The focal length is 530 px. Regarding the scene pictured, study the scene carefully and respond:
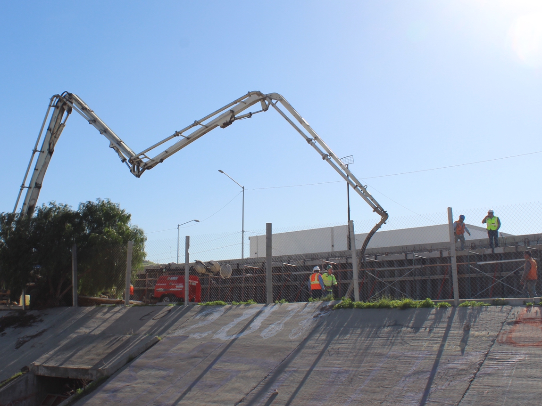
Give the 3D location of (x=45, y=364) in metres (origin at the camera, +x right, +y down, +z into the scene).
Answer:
(-4.67, 3.36, 10.68)

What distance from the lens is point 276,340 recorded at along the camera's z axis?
9608 mm

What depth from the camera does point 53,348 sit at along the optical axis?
12135mm

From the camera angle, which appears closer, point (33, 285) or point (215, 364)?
point (215, 364)

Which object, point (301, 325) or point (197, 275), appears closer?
point (301, 325)

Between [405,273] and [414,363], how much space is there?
14944 mm

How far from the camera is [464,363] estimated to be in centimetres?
740

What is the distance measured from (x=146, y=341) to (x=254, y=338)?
93.3 inches

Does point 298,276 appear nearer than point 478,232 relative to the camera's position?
Yes

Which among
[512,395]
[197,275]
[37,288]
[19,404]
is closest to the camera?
[512,395]

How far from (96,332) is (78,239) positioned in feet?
15.3

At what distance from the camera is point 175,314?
1262 centimetres

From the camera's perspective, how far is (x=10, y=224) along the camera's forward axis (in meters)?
17.1

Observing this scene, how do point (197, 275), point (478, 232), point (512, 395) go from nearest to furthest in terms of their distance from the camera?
point (512, 395), point (197, 275), point (478, 232)

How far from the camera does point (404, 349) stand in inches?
323

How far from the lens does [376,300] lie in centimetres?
1062

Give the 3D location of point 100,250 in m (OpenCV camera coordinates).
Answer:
(-5.32, 1.48, 16.13)

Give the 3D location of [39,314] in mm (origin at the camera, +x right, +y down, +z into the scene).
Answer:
(-6934, 3354, 15428)

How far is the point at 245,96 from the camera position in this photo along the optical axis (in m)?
17.2

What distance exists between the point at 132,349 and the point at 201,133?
29.9 ft

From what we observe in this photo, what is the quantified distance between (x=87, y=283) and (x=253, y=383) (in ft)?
32.8

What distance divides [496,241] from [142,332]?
11.7 m

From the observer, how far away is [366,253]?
24.4m
